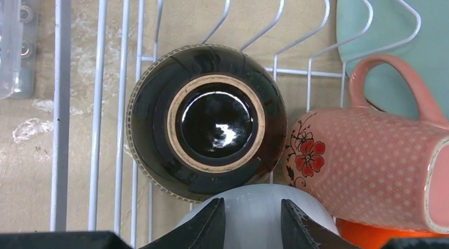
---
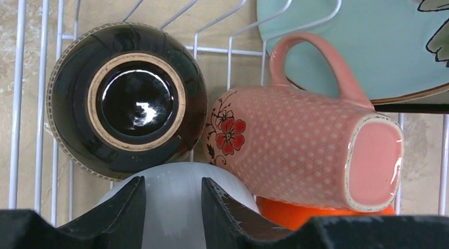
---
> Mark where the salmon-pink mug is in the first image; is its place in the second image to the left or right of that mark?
Left.
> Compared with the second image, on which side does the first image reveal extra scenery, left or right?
Left.
